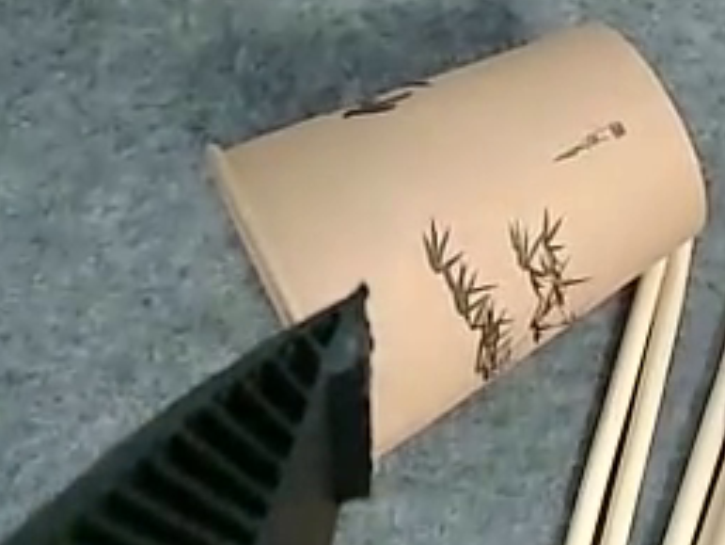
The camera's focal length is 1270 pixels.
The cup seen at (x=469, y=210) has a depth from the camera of 9.5 in.
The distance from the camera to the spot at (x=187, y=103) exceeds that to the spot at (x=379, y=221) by 3.3 in.
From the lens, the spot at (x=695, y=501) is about 10.9 in away.
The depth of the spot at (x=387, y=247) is 9.3 in.
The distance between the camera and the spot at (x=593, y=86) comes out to 9.9 in.
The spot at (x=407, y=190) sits 9.5 in from the camera.
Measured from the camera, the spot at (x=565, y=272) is 9.8 in away.
